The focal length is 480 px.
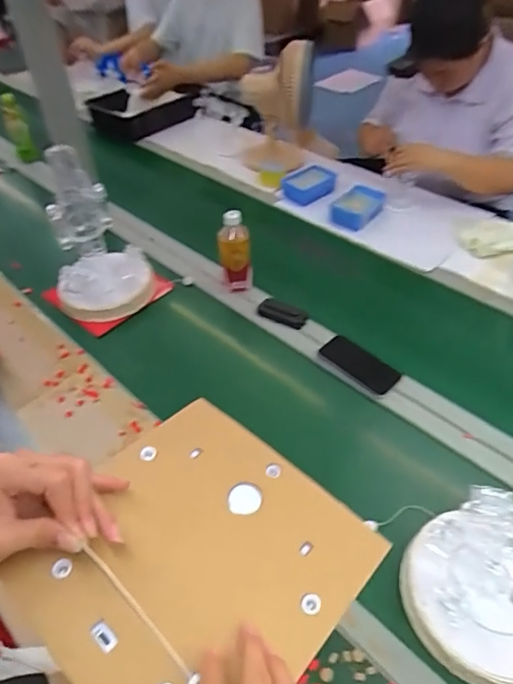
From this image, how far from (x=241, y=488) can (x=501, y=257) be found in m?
0.98

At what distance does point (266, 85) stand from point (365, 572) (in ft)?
4.45

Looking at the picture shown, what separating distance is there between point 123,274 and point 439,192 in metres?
0.92

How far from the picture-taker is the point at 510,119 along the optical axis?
1.18 m

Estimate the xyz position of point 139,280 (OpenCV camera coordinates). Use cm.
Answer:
(-25.2, -13.2, 104.6)

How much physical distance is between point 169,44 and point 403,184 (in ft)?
4.56

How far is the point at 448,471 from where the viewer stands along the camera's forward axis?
812mm

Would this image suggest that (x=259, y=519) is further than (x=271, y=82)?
No

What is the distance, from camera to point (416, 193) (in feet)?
4.59

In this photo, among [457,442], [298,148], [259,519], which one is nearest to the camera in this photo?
[259,519]

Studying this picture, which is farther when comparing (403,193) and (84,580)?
(403,193)

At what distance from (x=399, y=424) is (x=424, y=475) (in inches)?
3.79

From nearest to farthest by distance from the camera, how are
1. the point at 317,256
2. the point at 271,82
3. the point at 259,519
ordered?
the point at 259,519 → the point at 317,256 → the point at 271,82

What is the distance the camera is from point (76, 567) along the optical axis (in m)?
0.34

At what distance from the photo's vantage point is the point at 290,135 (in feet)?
5.12

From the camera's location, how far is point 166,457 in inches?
16.63

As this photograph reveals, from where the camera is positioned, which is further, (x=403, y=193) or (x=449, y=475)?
(x=403, y=193)

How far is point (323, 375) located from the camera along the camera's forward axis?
94.4 cm

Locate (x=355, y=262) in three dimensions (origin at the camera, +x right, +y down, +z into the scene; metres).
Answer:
(0.235, -0.187, 1.141)

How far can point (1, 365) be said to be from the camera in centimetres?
94.2

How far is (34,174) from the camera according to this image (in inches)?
63.89

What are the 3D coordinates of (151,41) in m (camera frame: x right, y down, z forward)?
(-0.436, -1.251, 2.012)

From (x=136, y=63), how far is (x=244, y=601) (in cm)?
218.1
